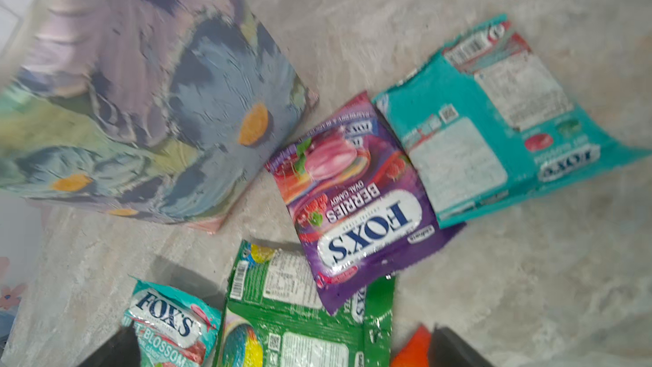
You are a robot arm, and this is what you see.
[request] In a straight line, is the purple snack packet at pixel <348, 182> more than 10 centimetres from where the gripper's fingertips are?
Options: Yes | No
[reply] Yes
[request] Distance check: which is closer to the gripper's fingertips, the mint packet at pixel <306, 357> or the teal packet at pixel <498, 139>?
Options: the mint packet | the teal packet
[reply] the mint packet
